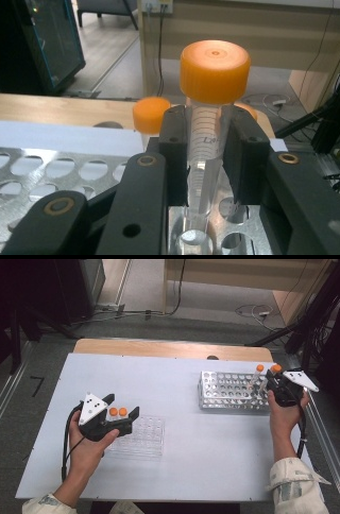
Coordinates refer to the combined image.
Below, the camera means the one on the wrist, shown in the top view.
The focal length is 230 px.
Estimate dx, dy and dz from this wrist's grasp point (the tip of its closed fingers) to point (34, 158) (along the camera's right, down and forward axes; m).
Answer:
(-0.114, 0.015, 0.061)

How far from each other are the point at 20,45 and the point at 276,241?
1.539 m

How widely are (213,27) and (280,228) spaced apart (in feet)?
4.513

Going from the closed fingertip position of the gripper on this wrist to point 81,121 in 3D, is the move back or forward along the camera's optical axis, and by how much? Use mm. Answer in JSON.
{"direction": "forward", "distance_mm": 255}

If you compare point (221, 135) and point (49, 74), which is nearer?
point (221, 135)

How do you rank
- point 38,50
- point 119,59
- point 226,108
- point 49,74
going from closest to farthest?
point 226,108, point 38,50, point 49,74, point 119,59

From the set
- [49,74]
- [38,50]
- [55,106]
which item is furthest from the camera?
[49,74]

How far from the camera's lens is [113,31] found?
122.95 inches

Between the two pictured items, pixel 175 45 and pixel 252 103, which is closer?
pixel 175 45

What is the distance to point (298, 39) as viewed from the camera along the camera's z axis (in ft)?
4.076

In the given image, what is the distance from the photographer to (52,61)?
5.079ft

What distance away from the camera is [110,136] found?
30.6 cm

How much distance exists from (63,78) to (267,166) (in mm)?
1825

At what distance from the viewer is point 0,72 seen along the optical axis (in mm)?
1274

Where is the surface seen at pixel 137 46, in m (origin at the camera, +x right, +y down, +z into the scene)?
(-0.365, -0.929, 2.670)

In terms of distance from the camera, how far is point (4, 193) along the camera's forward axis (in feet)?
0.481

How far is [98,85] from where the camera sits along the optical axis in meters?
1.872

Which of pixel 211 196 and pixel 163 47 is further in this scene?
pixel 163 47

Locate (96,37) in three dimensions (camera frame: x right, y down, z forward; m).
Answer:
(-0.888, -1.089, 2.865)

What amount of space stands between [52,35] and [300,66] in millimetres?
1557

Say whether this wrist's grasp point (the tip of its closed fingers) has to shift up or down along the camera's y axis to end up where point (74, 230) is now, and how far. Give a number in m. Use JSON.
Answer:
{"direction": "down", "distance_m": 0.017}

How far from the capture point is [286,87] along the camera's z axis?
1914mm

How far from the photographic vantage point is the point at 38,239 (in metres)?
0.049

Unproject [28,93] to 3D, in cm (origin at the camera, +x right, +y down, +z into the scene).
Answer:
(-82.8, -20.3, 141.5)

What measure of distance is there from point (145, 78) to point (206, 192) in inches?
58.43

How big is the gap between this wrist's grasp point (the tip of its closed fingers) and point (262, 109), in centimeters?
165.2

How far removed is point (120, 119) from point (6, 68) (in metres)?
1.242
